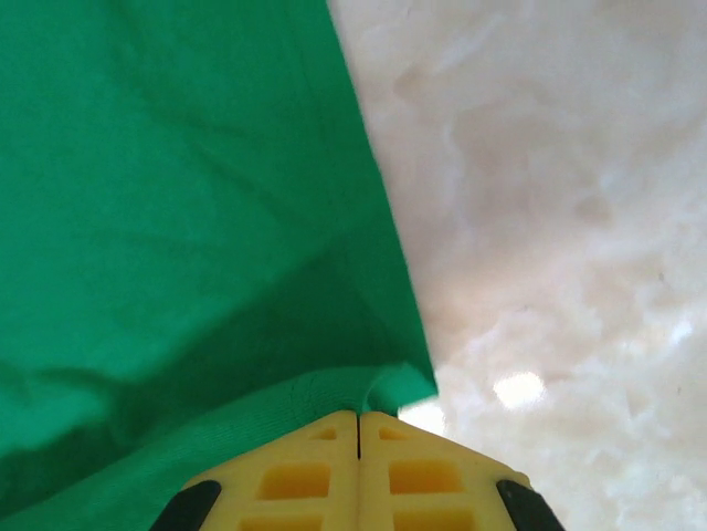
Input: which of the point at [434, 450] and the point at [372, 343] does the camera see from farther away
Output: The point at [372, 343]
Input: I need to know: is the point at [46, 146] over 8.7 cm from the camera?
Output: Yes
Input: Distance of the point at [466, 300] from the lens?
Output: 15.7 cm
